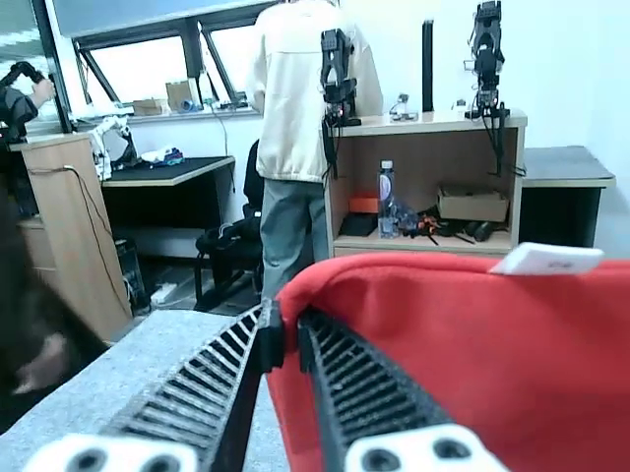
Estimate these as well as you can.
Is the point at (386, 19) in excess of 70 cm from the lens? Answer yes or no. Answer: Yes.
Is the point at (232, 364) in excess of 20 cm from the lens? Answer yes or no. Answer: No.
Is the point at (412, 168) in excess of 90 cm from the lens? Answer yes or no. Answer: Yes.
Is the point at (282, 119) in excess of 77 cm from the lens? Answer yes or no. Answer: Yes.
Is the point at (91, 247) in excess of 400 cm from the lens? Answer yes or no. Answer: No.
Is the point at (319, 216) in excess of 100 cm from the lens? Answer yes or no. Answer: Yes.
